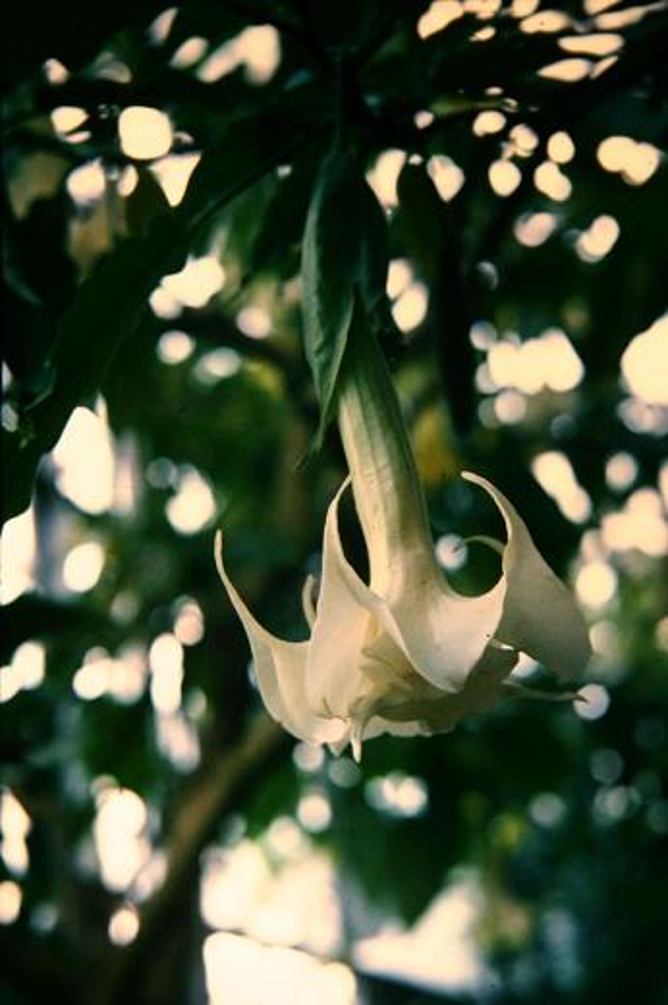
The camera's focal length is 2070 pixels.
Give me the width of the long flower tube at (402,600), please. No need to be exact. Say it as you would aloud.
fourteen centimetres
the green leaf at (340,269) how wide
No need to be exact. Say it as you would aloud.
four centimetres
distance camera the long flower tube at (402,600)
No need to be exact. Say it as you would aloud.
ninety-one centimetres
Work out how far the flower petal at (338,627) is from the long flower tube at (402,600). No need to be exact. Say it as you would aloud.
four centimetres
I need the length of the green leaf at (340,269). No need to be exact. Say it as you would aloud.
fourteen centimetres
